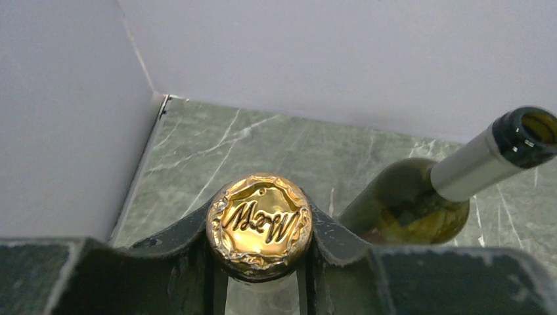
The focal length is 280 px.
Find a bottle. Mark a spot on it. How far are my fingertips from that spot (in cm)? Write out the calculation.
Where the fingertips would meet: at (266, 192), depth ~ 14.9 cm
Bottle: at (260, 269), depth ~ 8.1 cm
Ahead = object depth - fingertip depth = 8.1 - 14.9 = -6.8 cm
Right of the fingertips ~ 0.1 cm
Down from the fingertips ~ 1.4 cm
Total distance = sqrt(ahead**2 + right**2 + down**2) = sqrt((-6.8)**2 + 0.1**2 + 1.4**2) = 6.9 cm
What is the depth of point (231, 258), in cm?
8.1
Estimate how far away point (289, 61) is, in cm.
38.7
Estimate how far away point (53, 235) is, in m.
0.295
